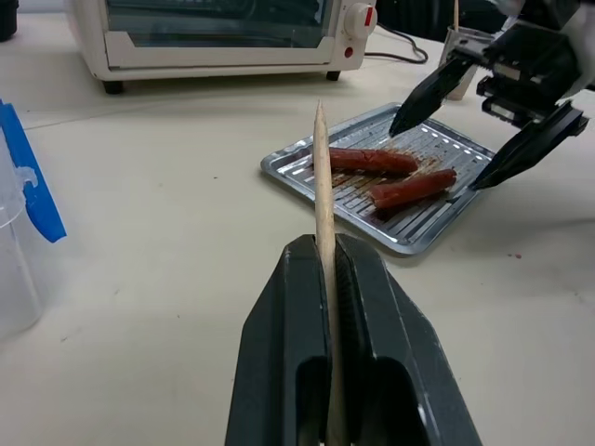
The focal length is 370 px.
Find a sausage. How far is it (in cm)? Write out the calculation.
Pixel: (412, 190)
Edge pixels: (411, 177), (417, 200)
Span in pixels = sqrt((417 - 411)^2 + (200 - 177)^2) = 24 px
Real span ≈ 1.9 cm
Depth = focal length * real span / span in pixels = 370 * 1.9 / 24 = 29.3 cm
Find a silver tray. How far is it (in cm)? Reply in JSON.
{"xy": [407, 229], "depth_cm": 25.4}
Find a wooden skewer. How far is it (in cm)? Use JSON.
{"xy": [327, 255], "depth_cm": 8.7}
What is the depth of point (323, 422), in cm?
6.3
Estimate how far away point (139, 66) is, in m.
0.37
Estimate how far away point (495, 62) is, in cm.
24.0
